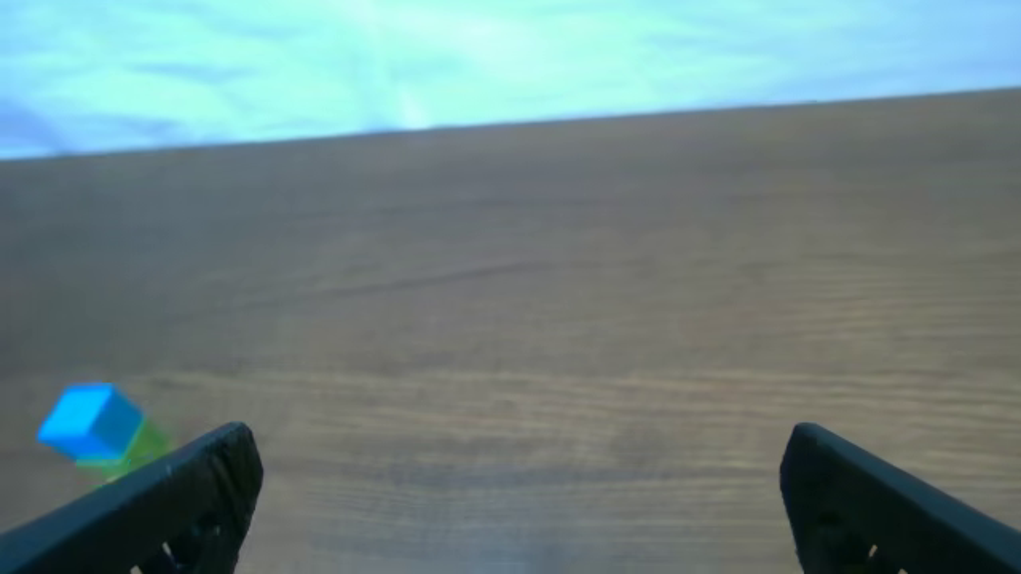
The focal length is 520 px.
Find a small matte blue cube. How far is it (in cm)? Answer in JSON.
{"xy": [93, 421], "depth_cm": 25.5}
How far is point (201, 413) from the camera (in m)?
0.407
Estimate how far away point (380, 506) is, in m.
0.337
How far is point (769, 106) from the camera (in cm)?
60.5
